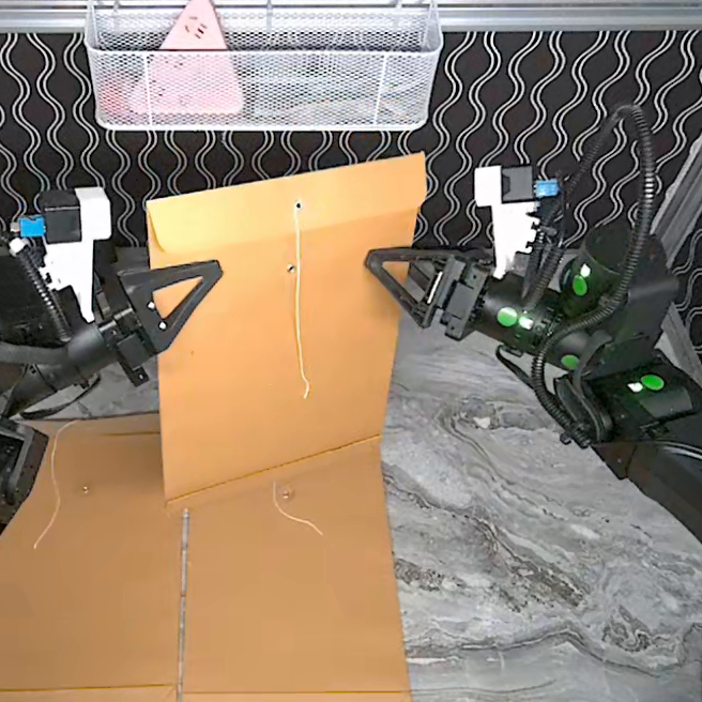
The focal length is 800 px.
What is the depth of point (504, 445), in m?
1.019
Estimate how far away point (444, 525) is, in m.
0.949
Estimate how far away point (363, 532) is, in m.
0.937
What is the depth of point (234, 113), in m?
0.921
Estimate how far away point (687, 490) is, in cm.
53.1
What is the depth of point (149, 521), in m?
0.948
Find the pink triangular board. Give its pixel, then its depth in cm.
(193, 73), 88.0 cm
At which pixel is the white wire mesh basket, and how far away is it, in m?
(379, 61), 0.861 m
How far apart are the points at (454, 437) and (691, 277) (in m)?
0.478
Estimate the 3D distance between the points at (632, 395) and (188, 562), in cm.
52.6
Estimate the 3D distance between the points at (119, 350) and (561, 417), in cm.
33.2
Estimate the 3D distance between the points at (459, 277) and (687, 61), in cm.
63.9
